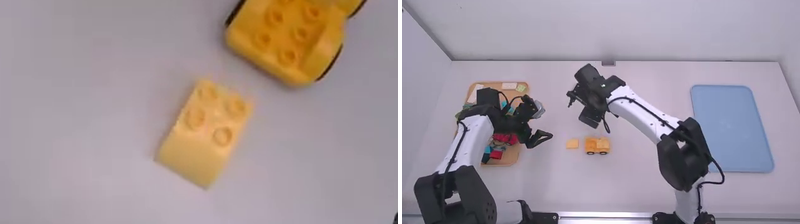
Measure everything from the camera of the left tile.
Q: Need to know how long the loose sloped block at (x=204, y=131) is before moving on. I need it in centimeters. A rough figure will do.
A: 5 cm
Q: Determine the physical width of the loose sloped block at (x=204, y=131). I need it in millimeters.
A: 33 mm
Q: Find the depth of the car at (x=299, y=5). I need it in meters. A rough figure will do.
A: 0.28 m
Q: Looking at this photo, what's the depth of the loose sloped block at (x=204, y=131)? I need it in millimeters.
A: 245 mm
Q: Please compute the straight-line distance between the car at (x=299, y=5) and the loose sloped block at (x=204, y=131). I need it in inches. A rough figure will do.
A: 4 in
